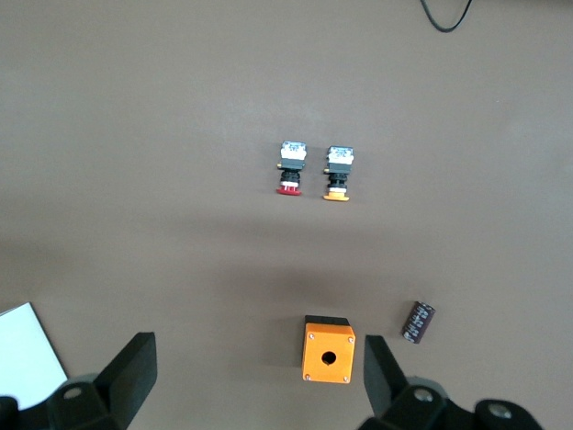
Query: The point at (335, 414) is further than the point at (342, 39) by how much?
Result: About 8.2 cm
Query: Straight-line distance, the point at (393, 209) to the point at (441, 55)?
Result: About 24.2 cm
Query: Find the distance between the point at (291, 112) and the camera.
Result: About 54.3 cm
Query: the depth at the point at (393, 209)?
Result: About 56.4 cm
Query: Could you estimate how far the point at (97, 296) is from the camera?
Result: About 58.0 cm
Query: What distance separates the point at (357, 333) from the camera?
Result: About 59.1 cm
Query: How far off is the point at (97, 296) from the point at (357, 333)?
Result: About 43.4 cm
